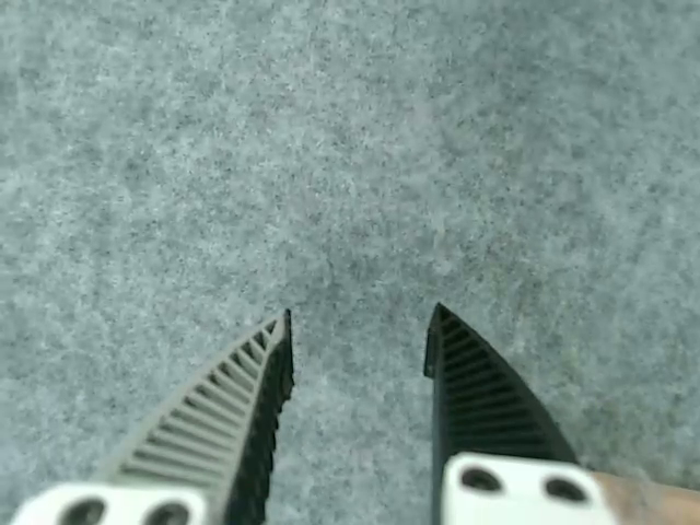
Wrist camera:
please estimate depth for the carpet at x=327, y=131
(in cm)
15.9 centimetres
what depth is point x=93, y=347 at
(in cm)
15.3 centimetres
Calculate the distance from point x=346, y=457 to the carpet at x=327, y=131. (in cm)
10.4 centimetres
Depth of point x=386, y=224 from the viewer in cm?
16.0 centimetres
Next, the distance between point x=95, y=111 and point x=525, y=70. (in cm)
13.8 centimetres
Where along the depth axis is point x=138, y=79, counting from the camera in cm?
15.6 centimetres
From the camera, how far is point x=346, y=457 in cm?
15.8 centimetres
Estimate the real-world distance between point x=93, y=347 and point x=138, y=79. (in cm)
8.5 centimetres
